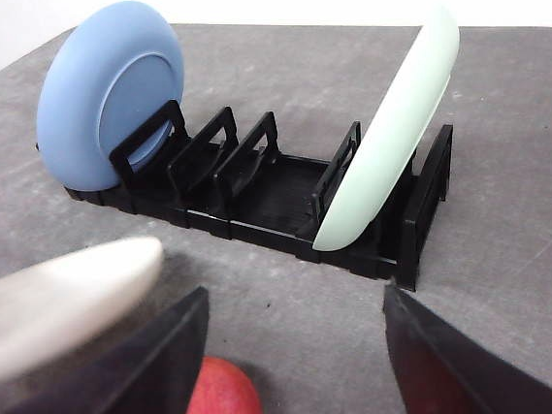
Find the distance between the point at (x=108, y=47) and the camera. Answer: 15.2 in
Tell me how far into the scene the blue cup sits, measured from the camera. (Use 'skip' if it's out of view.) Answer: skip
Locate a pale green plate and estimate the distance from the camera (inches). (Use 'skip' if it's out of view.) Answer: (x=393, y=129), 9.5 in
camera to the blue plate distance pls
(Use 'skip' if it's out of view.) Answer: 16.2 in
